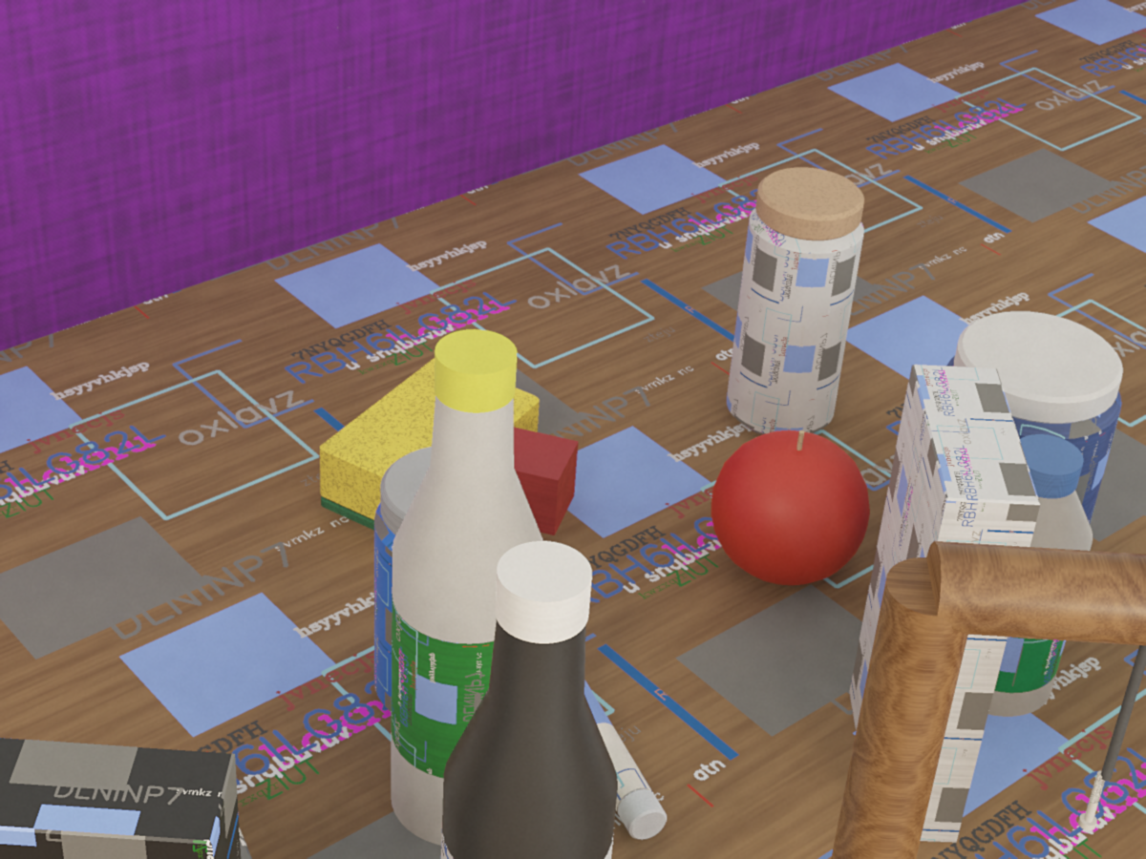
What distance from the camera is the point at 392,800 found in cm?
84.5

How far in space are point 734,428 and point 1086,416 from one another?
236 millimetres

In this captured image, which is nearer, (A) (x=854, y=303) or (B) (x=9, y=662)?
(B) (x=9, y=662)

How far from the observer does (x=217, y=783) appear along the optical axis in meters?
0.604

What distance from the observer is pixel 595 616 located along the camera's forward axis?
3.136 feet

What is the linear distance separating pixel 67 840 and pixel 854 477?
0.479m

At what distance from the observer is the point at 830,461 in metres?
0.952

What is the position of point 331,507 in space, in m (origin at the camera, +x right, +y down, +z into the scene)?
(-0.124, 0.040, 1.007)

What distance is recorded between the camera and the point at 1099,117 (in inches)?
56.67

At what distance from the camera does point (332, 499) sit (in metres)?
1.004

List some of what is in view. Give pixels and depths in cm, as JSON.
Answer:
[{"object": "jar", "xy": [795, 301], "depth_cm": 102.7}, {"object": "cube", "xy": [545, 475], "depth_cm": 98.6}]

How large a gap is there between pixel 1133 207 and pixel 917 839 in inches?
30.74

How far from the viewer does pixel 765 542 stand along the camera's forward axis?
94.3 cm

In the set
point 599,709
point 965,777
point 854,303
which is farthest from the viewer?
point 854,303

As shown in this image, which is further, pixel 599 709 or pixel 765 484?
pixel 765 484

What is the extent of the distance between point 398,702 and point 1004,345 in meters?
0.339

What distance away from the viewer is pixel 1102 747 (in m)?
0.902

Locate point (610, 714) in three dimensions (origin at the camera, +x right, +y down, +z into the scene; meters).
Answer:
(0.017, 0.131, 0.901)
